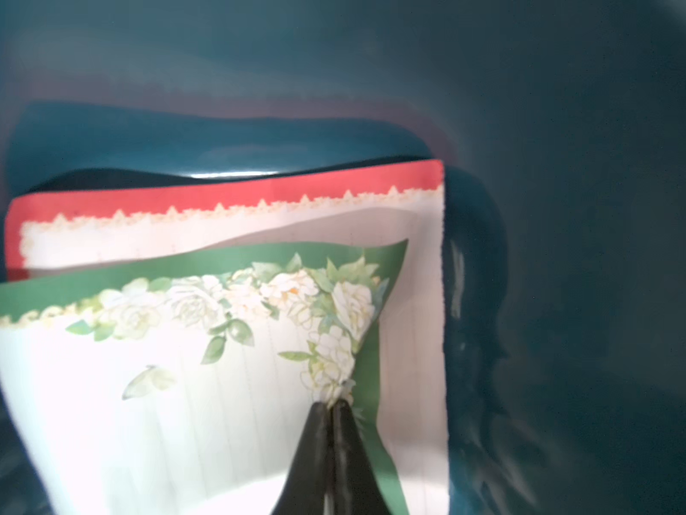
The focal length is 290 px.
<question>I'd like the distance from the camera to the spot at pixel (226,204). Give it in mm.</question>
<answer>From where the picture was taken, the spot at pixel (226,204) is about 81 mm away.</answer>
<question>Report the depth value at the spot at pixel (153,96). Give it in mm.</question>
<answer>From where the picture was taken, the spot at pixel (153,96) is about 65 mm away.</answer>
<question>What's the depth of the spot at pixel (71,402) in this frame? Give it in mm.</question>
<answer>The camera sees the spot at pixel (71,402) at a depth of 80 mm.</answer>
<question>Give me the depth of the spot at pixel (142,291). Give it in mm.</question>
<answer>From the lens, the spot at pixel (142,291) is about 80 mm away.</answer>
